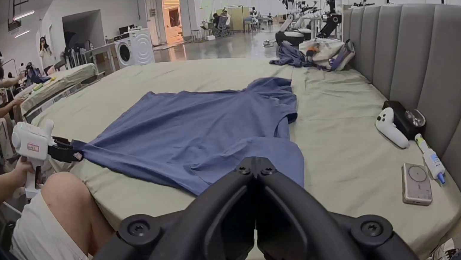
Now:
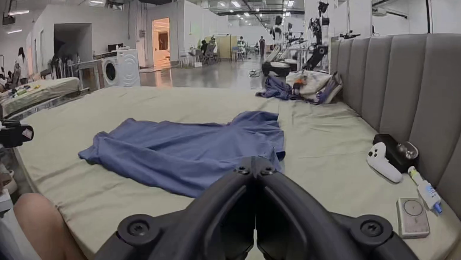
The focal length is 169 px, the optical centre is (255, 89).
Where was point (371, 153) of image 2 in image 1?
[379, 118]
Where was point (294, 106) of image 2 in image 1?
[307, 72]
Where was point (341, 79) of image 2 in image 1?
[353, 46]
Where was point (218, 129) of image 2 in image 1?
[233, 95]
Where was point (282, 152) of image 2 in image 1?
[294, 114]
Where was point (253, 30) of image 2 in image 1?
[265, 0]
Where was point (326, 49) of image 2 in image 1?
[340, 17]
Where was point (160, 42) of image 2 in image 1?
[171, 19]
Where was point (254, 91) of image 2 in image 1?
[268, 60]
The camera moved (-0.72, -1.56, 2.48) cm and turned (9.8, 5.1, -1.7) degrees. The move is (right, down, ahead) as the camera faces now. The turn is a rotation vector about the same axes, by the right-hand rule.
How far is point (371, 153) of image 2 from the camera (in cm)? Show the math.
Match in image 1: (379, 118)
Lens distortion: too large to triangulate
Estimated depth ≈ 36.3 cm
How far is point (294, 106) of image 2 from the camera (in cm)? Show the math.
Match in image 1: (307, 72)
Lens distortion: small
Without the rotation = (307, 72) rotated by (-9.8, -5.1, 1.7) degrees = (291, 102)
Parallax in y = 102 − 106 = -4 px, too small to triangulate
Estimated depth ≈ 82.9 cm
